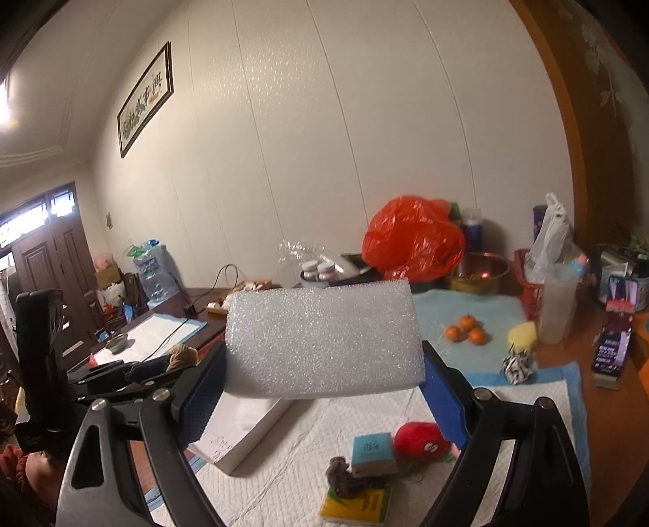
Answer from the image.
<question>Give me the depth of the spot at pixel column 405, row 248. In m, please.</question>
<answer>It's roughly 0.622m from the lens.</answer>
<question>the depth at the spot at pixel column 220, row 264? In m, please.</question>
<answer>Depth: 1.365m.</answer>
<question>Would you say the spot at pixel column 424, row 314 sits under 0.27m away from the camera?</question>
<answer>no</answer>
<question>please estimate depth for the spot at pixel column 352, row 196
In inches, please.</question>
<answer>I'd say 34.0in.</answer>
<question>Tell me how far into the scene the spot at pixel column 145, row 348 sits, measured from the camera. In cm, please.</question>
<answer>Looks like 83.9cm.</answer>
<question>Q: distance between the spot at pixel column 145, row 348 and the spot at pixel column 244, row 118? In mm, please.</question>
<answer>It's about 1093mm.</answer>
